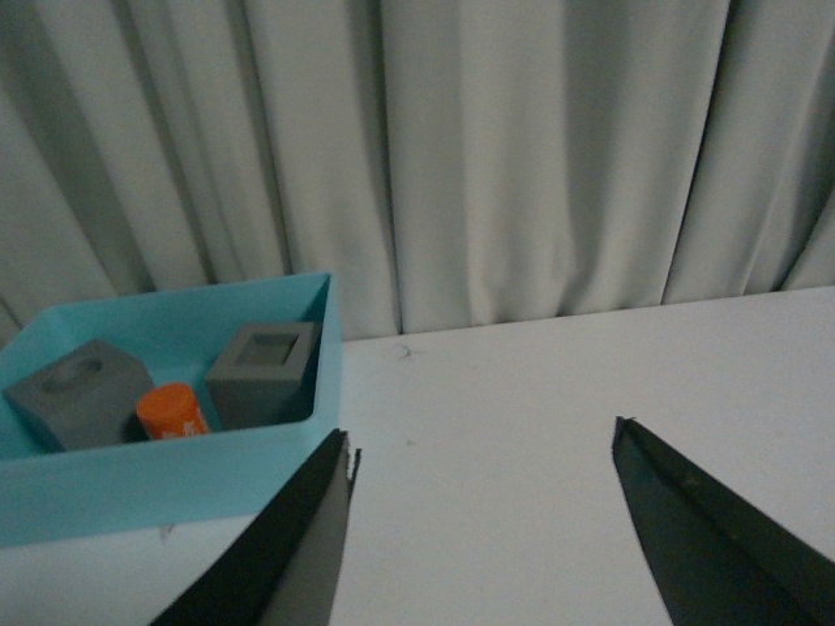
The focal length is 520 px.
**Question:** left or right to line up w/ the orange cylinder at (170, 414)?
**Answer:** Left, judging by the image.

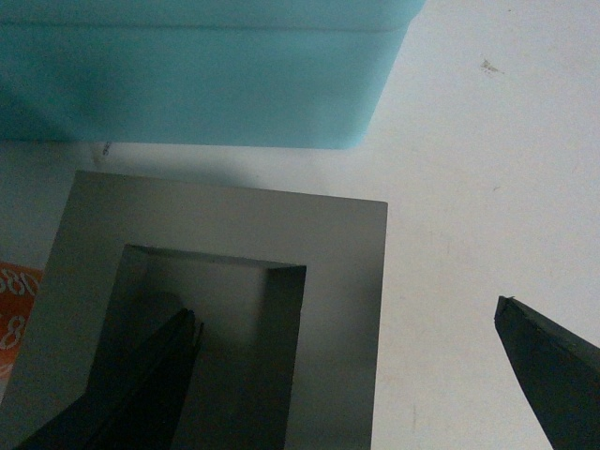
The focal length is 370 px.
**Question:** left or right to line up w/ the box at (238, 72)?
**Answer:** Left, judging by the image.

